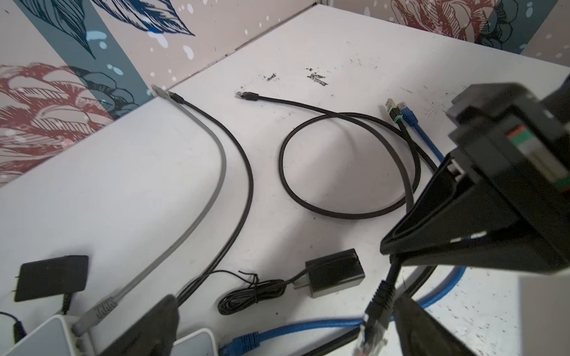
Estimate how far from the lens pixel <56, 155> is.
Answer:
39.3 centimetres
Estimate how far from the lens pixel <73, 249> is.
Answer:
26.3 centimetres
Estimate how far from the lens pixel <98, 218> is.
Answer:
28.6 centimetres
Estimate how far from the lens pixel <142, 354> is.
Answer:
7.2 centimetres
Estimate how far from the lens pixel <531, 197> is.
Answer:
9.1 centimetres
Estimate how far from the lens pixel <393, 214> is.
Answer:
25.7 centimetres
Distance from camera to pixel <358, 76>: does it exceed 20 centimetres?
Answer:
yes
